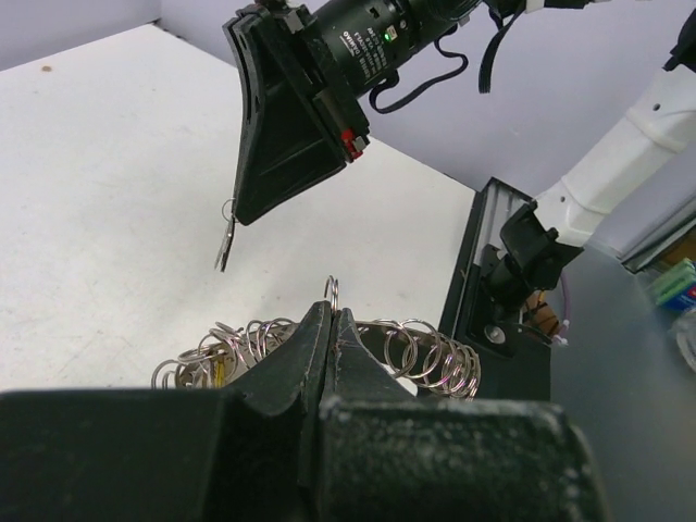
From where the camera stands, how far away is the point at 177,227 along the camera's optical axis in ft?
1.68

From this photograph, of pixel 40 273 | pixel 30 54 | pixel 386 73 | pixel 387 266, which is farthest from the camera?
pixel 30 54

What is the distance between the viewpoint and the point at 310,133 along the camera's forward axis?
0.846 feet

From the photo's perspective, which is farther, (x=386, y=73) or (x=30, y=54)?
(x=30, y=54)

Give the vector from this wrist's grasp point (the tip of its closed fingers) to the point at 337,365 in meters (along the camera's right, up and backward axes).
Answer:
(0.003, -0.004, 0.058)

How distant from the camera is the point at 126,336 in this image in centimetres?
40.9

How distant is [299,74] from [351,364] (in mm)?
193

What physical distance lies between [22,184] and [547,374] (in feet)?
2.22

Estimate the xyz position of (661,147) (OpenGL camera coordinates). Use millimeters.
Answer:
(312, 117, -417)

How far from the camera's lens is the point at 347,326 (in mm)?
120

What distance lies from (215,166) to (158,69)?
0.26 metres

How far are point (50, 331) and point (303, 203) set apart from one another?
13.49 inches

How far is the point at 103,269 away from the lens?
0.45m

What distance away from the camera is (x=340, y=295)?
528 mm

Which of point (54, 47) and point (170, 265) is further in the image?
point (54, 47)

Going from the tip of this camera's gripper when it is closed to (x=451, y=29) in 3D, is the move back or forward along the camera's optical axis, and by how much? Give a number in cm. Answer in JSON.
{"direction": "forward", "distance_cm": 12.4}

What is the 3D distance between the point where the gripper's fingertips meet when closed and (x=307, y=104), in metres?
0.14

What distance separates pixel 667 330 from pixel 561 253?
1.185 ft

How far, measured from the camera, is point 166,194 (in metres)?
0.54

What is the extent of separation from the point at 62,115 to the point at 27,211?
18.5 cm

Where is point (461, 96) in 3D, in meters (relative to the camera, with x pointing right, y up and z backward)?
(0.203, 0.298, -0.747)

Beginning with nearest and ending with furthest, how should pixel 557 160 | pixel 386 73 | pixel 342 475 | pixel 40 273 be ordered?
pixel 342 475 < pixel 386 73 < pixel 40 273 < pixel 557 160

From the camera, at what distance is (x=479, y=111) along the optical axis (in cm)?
75.3

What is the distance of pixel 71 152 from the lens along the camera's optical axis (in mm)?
534

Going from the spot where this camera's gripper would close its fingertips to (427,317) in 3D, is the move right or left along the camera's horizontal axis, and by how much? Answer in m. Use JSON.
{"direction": "right", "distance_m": 0.111}

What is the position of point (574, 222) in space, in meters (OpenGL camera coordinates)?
(0.259, 0.049, -0.480)

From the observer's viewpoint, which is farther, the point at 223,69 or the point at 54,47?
the point at 223,69
